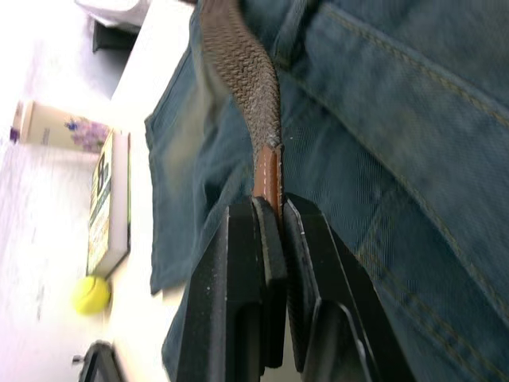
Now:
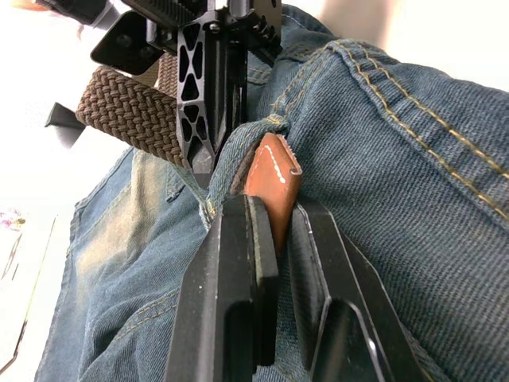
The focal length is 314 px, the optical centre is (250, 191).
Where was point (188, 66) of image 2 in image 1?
out of view
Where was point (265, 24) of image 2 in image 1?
out of view
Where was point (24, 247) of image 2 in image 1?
[107, 165]
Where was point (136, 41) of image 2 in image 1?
out of view
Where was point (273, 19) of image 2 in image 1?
out of view
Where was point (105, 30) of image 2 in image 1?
out of view
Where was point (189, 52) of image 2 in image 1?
out of view
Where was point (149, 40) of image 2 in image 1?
out of view
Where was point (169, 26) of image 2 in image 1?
out of view
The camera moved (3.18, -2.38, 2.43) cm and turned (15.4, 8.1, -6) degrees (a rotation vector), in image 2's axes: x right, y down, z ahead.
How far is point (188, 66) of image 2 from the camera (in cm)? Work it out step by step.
In image 1: out of view, so can't triangulate
Estimated depth ≈ 14.2 cm
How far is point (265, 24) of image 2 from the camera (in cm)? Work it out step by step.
In image 1: out of view, so can't triangulate
Estimated depth ≈ 13.9 cm
